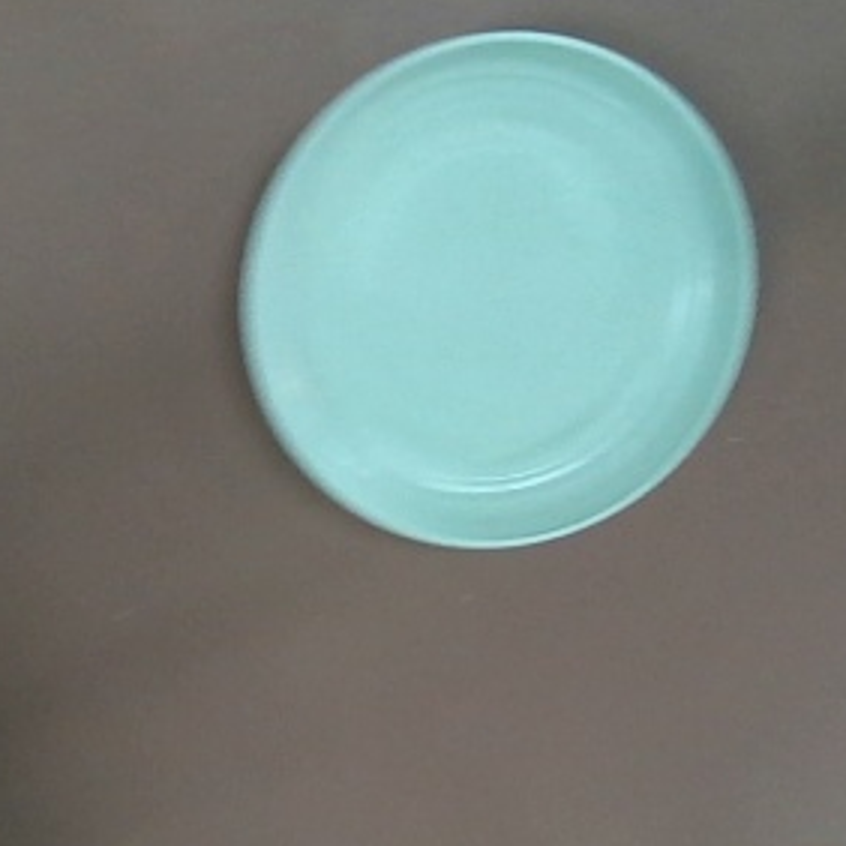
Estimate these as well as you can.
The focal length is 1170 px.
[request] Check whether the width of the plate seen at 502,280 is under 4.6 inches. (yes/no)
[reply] No
